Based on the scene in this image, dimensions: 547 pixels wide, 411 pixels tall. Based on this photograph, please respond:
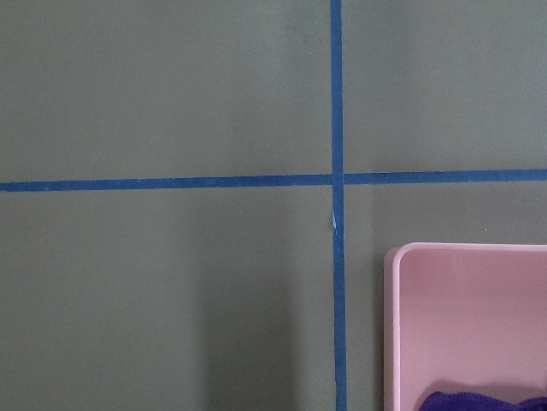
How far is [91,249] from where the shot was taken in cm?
39.2

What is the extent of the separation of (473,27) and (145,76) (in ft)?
1.019

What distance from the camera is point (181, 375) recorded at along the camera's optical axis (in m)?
0.375

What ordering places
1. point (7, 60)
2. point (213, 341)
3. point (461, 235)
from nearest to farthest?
point (461, 235) → point (213, 341) → point (7, 60)

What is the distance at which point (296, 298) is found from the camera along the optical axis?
0.365 meters

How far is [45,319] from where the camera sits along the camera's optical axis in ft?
1.295

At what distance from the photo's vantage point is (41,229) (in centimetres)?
40.0

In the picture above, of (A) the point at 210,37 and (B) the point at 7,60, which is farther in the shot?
(B) the point at 7,60

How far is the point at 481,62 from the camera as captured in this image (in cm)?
35.3

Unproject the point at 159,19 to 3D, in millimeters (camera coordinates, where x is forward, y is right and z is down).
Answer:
(393, -115, -184)

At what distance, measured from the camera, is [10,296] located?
401 mm

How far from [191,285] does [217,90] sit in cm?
18.9

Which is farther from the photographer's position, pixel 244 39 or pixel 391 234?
pixel 244 39

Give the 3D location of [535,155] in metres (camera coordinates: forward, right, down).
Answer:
(0.344, 0.228, -0.043)

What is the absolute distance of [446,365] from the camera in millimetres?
344

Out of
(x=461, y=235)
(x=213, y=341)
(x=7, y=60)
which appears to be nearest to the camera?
(x=461, y=235)

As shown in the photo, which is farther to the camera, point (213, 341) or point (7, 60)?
point (7, 60)

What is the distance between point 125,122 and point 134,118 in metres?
0.011

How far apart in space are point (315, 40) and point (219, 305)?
26.5cm

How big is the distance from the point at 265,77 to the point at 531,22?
0.793 ft

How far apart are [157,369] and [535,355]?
33.9 centimetres

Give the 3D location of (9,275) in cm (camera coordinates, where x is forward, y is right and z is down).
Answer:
(40.2, -27.0, 7.2)

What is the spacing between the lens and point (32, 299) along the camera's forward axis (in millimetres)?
398
